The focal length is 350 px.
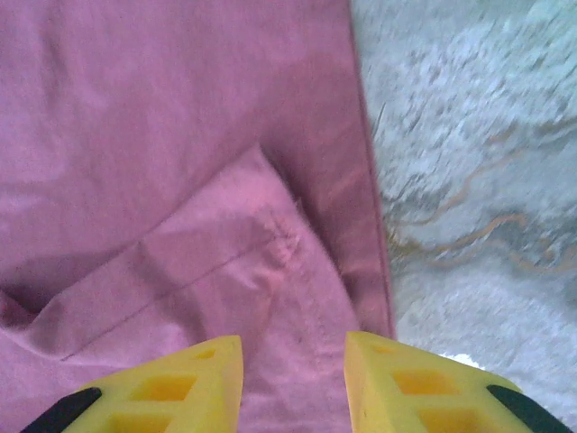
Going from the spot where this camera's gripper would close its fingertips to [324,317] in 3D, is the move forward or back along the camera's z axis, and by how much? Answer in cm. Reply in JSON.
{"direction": "forward", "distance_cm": 4.0}

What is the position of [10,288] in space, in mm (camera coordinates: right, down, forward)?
(-135, 34, 168)

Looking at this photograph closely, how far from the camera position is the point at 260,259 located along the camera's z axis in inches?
5.31

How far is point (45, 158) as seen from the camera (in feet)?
0.494

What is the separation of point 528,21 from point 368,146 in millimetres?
59

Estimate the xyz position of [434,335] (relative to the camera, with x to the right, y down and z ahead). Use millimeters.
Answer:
(52, 43, 126)

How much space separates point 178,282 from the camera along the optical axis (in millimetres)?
146

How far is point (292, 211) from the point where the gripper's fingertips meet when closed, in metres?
0.051

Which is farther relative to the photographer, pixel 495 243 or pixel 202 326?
pixel 202 326

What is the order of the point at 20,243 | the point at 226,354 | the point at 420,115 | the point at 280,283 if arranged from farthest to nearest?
the point at 20,243 → the point at 280,283 → the point at 420,115 → the point at 226,354

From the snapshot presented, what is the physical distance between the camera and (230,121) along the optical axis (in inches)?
5.11

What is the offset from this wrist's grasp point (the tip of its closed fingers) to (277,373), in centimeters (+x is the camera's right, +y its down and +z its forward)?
(-0.6, 2.8, 5.0)

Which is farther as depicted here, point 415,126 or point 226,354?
point 415,126

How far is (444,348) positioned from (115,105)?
0.510 feet

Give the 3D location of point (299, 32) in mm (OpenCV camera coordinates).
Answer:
(3, -63, 120)

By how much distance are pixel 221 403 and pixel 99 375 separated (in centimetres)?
12.9

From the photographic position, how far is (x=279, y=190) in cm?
12.7

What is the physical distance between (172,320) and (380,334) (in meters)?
0.085

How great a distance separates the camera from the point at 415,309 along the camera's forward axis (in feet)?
0.414

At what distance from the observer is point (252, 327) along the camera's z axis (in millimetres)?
141

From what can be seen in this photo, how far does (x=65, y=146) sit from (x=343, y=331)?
0.137m

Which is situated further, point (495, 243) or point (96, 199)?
point (96, 199)

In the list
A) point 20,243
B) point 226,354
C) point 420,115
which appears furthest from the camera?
point 20,243

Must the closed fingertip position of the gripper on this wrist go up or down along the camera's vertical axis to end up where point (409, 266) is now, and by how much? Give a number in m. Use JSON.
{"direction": "up", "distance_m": 0.018}

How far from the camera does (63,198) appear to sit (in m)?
0.152

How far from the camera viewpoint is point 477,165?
0.374 feet

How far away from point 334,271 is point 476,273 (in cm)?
4.9
